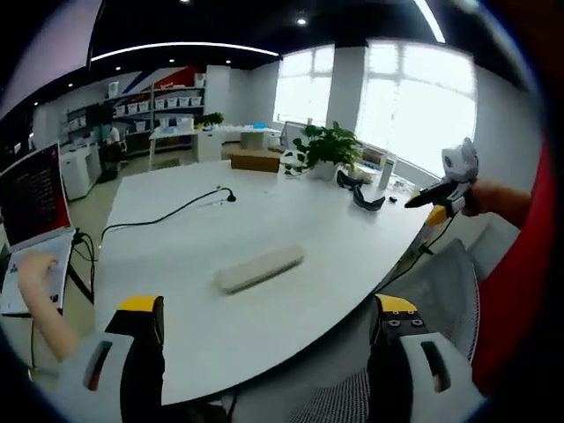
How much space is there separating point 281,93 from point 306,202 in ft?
14.568

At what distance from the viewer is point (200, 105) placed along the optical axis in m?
4.747

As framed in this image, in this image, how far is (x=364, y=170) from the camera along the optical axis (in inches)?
46.38

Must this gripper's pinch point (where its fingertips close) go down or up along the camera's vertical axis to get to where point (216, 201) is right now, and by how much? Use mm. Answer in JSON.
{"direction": "up", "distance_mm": 99}

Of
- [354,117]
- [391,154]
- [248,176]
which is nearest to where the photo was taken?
[248,176]

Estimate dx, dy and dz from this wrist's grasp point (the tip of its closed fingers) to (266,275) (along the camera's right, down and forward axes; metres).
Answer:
(-0.019, 0.102, 0.317)

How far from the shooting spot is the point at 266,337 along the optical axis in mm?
302

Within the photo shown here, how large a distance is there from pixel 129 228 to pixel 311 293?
2.017 ft

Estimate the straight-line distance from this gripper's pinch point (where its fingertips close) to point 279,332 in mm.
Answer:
265

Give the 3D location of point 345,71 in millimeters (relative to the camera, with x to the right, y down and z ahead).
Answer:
(1208, -2418, 2340)

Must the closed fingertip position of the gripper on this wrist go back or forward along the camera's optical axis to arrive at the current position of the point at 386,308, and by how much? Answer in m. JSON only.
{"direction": "back", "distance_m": 0.040}

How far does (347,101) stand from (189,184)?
9.507 ft

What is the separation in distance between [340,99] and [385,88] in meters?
0.869

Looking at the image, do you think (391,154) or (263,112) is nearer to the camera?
(391,154)

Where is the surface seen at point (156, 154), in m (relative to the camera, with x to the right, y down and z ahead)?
(-3.265, -1.607, 4.192)

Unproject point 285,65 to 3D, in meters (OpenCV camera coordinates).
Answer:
(0.275, -3.797, 3.694)

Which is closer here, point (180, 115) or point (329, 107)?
point (329, 107)

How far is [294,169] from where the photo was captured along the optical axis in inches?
41.96

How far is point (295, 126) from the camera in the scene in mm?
2072

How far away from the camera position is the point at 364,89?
7.300 ft

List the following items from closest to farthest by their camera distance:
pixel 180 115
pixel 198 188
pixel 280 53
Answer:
pixel 198 188, pixel 280 53, pixel 180 115

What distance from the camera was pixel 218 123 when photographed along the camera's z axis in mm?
3305

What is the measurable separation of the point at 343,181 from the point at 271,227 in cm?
66.0

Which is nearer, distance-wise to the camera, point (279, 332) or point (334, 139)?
point (279, 332)

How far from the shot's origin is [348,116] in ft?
8.551

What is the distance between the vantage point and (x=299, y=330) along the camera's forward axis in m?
0.319

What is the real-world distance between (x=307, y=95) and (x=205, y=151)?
2434 mm
